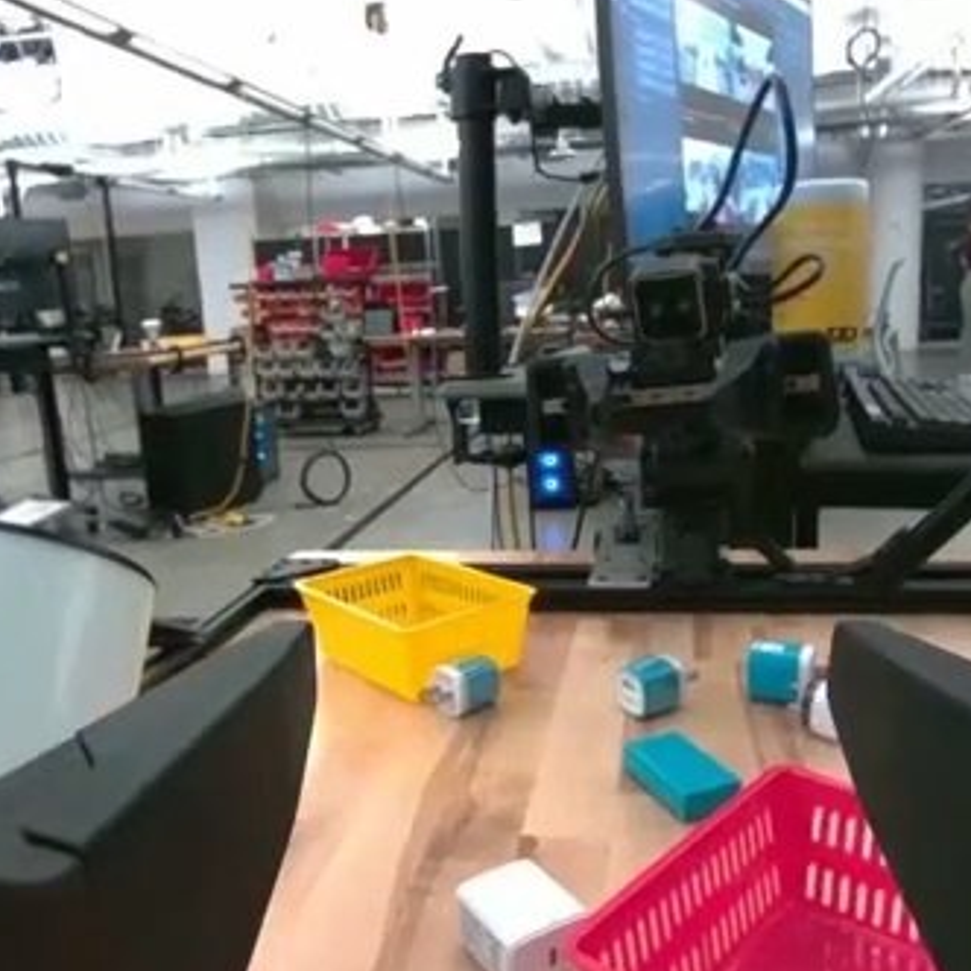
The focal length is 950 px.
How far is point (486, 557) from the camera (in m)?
0.894
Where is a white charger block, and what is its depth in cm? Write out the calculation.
Position in the image: (519, 913)
Endpoints: (470, 951), (581, 906)
Span in pixels = sqrt((581 - 470)^2 + (951 - 906)^2) = 120 px
Actual span ≈ 4.7 cm
Depth = focal length * actual span / span in pixels = 950 * 4.7 / 120 = 37.2 cm
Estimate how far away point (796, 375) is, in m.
0.571
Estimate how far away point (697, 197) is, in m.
1.101
